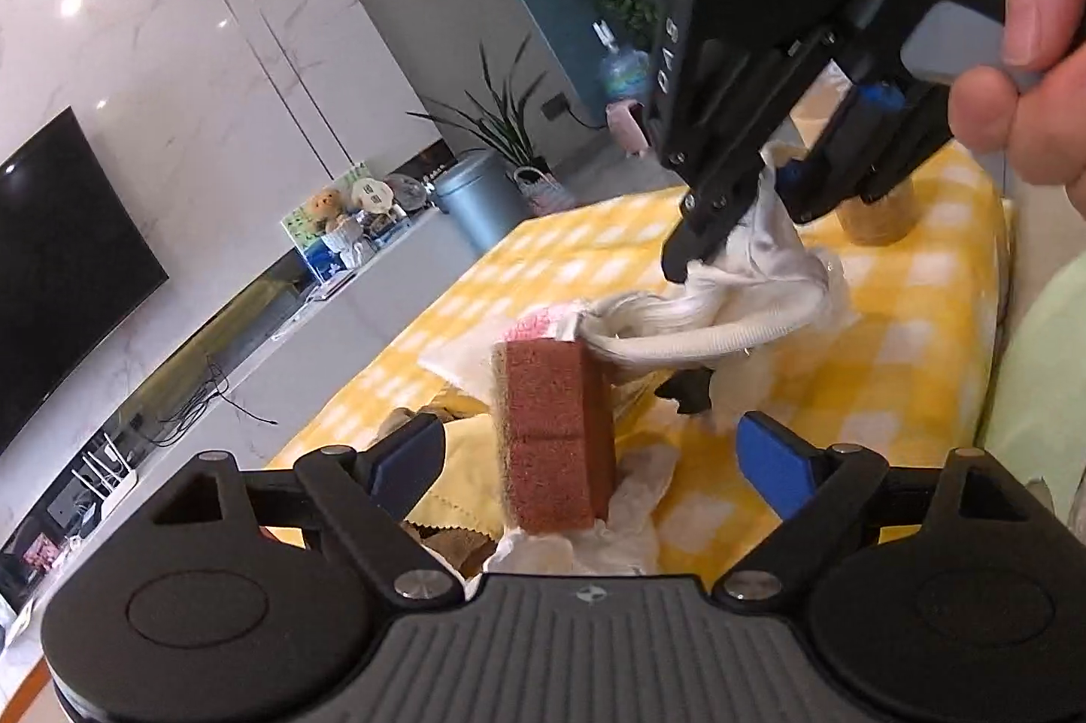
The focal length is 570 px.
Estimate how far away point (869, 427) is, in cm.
21.3
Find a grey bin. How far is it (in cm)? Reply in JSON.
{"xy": [476, 191], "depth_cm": 166.8}
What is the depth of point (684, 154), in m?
0.152
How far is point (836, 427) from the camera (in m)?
0.221
